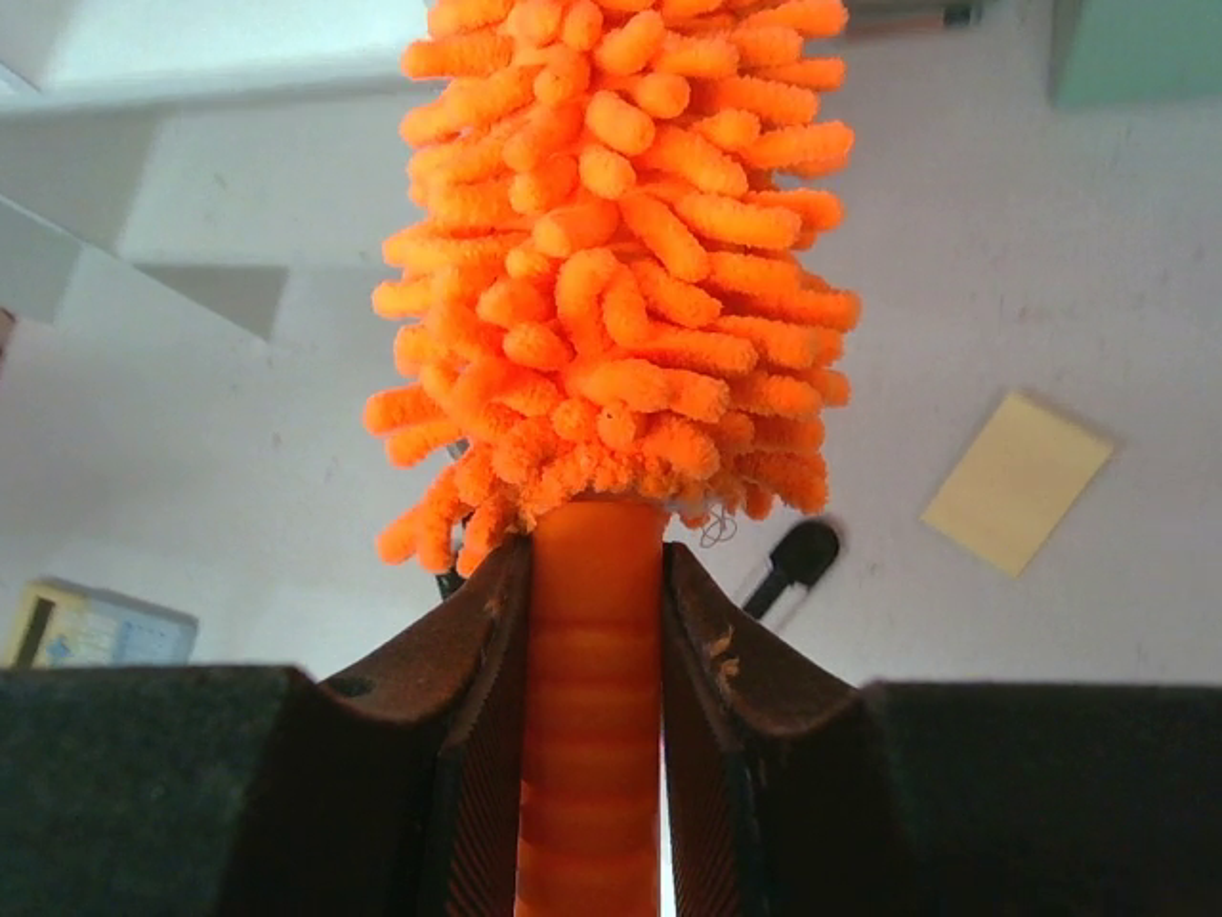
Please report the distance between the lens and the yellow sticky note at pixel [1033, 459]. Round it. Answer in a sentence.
The photo places the yellow sticky note at pixel [1033, 459] at a depth of 0.36 meters.
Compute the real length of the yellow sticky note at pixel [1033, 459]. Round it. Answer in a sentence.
From one end to the other, the yellow sticky note at pixel [1033, 459] is roughly 0.08 meters.
